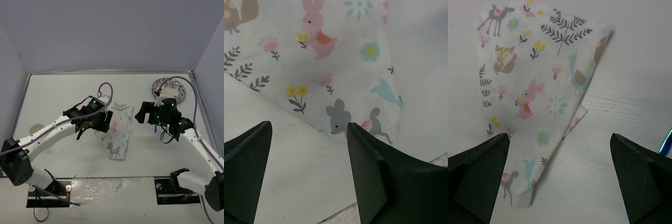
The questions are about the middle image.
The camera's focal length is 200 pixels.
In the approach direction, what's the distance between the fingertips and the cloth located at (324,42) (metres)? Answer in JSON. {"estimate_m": 0.145}
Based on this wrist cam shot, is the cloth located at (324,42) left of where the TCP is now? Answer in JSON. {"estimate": false}
